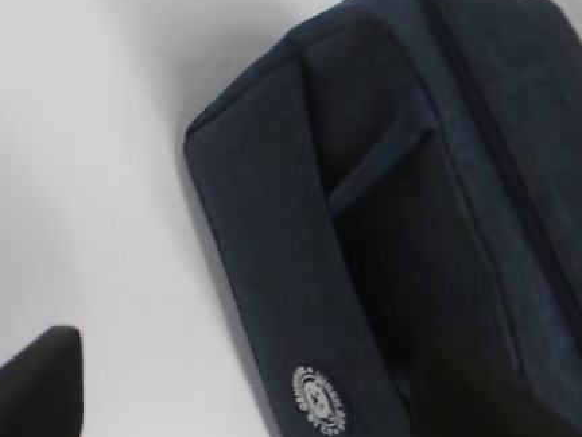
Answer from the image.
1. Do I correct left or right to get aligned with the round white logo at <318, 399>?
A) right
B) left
A
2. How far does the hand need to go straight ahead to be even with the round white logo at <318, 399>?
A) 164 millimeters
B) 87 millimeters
A
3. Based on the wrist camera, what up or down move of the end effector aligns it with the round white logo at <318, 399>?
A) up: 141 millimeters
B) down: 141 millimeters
B
